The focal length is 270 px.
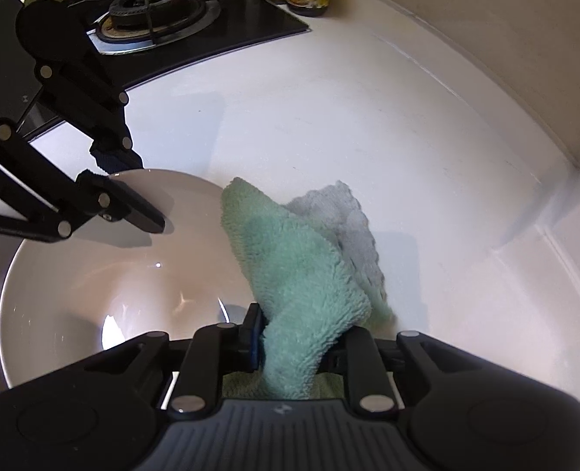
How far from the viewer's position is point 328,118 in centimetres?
24.2

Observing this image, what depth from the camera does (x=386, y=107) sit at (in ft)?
0.89

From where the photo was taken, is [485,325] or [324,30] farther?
[324,30]

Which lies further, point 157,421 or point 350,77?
point 350,77

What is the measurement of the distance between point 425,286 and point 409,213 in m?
0.06

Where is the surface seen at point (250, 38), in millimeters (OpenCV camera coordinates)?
(-53, -265, 297)

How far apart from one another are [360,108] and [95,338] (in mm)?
311

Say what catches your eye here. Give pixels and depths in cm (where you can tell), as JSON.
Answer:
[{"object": "white countertop", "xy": [378, 127], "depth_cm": 24.8}, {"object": "green cloth", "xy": [292, 257]}, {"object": "gas stove", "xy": [153, 11]}]

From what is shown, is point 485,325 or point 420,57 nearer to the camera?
point 485,325

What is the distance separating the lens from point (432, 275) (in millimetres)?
178

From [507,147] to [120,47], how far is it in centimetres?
55.0

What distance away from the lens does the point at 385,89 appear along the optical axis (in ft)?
0.95

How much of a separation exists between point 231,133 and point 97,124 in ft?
0.39

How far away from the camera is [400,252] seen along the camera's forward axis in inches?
7.21

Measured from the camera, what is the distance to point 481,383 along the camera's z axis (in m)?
0.05

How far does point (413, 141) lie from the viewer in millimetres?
248

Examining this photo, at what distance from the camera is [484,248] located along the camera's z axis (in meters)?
0.20

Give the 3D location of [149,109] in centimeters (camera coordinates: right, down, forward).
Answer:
(-13.6, -12.2, 22.1)
